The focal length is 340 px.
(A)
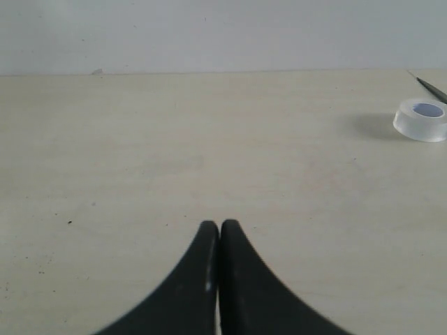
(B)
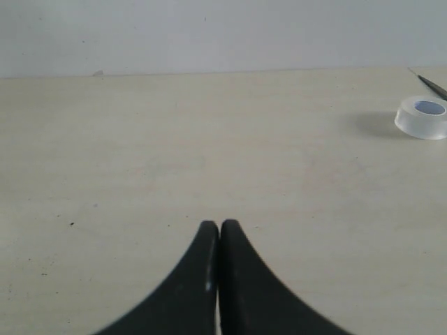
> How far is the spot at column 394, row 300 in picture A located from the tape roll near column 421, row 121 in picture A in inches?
Roughly 11.5 inches.
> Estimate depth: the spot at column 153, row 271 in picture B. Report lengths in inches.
Roughly 12.3 inches.
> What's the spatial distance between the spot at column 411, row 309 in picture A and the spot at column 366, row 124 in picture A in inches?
Roughly 12.3 inches.
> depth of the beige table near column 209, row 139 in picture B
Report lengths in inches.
Roughly 19.7 inches.
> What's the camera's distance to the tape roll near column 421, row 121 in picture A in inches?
Roughly 19.1 inches.
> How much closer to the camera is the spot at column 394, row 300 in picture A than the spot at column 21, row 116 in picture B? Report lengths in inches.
10.8 inches.
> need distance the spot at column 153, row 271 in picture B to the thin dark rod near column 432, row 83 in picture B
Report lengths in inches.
Roughly 24.0 inches.
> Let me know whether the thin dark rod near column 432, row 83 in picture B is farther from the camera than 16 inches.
Yes.
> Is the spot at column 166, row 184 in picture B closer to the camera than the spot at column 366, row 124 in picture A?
Yes.
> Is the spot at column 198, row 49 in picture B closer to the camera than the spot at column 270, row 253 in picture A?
No.
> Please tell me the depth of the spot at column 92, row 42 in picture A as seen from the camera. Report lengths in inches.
Roughly 26.2 inches.
